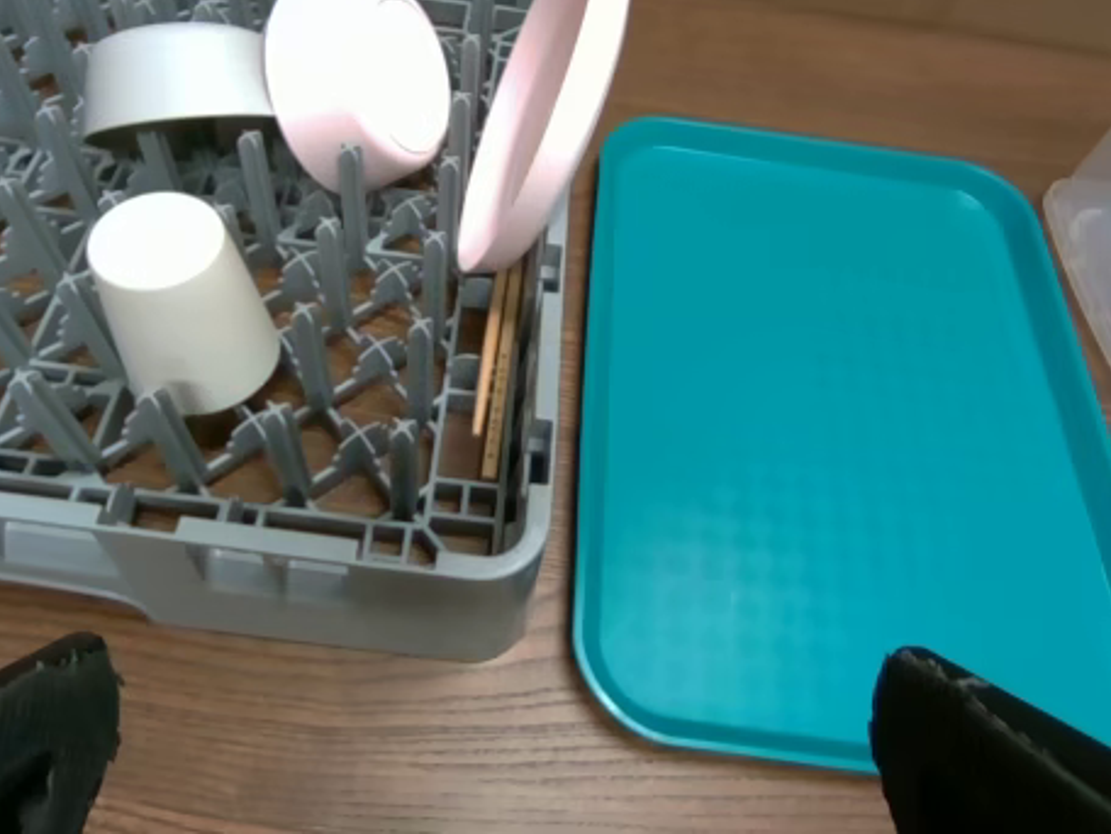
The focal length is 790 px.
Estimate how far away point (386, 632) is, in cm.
34.1
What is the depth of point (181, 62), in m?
0.382
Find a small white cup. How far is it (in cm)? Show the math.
Pixel: (191, 323)
Edge pixels: (147, 196), (220, 408)
Size in pixels = √((220 − 147)² + (408 − 196)²) = 224 px
Physical size ≈ 10.0 cm
Distance = focal length × physical size / size in pixels = 790 × 10.0 / 224 = 35.3 cm
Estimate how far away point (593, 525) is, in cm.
40.2
